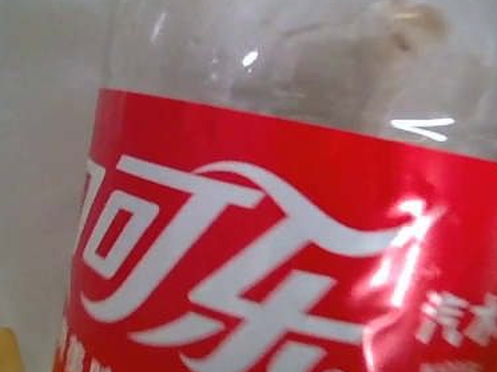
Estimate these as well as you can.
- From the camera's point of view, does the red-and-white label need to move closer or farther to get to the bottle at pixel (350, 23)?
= farther
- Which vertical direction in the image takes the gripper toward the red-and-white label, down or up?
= up
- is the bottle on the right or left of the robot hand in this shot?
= right
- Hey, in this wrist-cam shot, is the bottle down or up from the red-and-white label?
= up
